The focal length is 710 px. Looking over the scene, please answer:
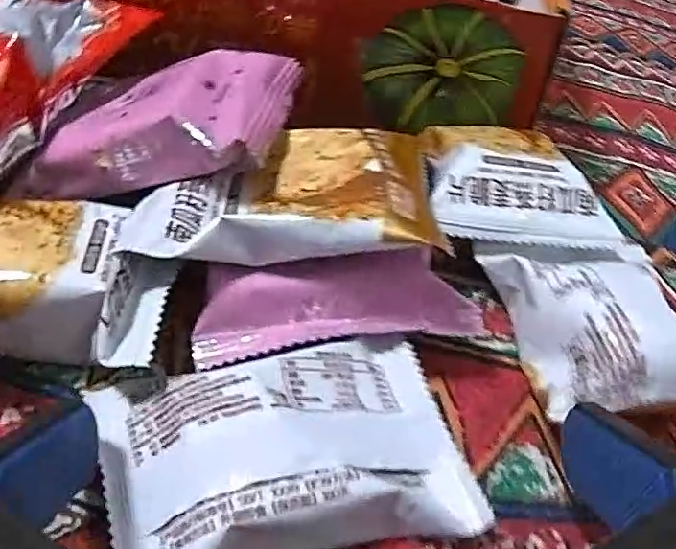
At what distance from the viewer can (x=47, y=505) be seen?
10.6 centimetres

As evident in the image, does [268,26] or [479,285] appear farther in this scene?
[268,26]

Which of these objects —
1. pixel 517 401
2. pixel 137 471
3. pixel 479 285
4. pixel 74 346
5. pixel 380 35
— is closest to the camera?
pixel 137 471

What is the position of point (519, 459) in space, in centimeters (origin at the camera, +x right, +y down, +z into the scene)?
(4.6, 4.7, 17.4)

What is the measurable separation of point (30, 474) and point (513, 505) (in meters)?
0.111

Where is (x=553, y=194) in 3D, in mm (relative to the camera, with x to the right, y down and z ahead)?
(67, -25, 216)

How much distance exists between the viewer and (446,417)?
182mm

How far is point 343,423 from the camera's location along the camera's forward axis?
155 millimetres

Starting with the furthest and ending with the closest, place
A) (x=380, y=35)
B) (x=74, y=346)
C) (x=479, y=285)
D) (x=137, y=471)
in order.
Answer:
(x=380, y=35) > (x=479, y=285) > (x=74, y=346) > (x=137, y=471)

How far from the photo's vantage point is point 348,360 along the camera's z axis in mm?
171

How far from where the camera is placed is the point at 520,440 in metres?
0.179

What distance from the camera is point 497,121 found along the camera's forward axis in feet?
0.847

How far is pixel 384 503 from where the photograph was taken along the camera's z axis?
143 mm

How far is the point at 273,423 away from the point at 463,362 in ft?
0.226

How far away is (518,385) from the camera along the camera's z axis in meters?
0.193

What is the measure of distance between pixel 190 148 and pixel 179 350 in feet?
0.179

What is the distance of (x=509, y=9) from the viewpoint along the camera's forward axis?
22.7 centimetres

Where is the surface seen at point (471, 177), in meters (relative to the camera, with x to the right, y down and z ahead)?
(0.040, -0.029, 0.213)

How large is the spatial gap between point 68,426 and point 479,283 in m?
0.141

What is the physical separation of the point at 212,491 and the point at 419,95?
0.172 meters

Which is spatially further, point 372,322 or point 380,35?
point 380,35

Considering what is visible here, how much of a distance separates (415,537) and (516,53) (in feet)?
0.550

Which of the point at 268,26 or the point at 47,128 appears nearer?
the point at 47,128
